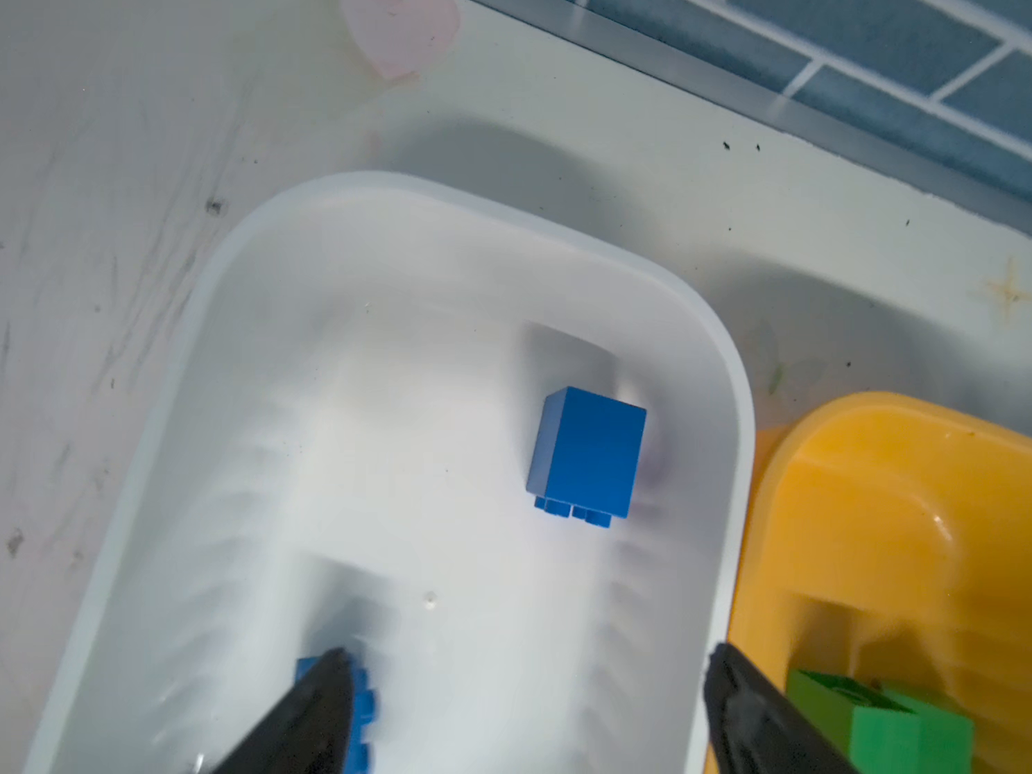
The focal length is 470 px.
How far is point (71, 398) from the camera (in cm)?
17.0
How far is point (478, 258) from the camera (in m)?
0.155
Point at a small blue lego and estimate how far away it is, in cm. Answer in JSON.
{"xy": [587, 446], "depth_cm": 16.3}
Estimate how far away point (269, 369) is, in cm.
16.1
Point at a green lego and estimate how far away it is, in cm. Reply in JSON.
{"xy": [870, 726], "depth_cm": 16.9}
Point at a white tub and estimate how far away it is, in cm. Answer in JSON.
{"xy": [329, 515], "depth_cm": 17.7}
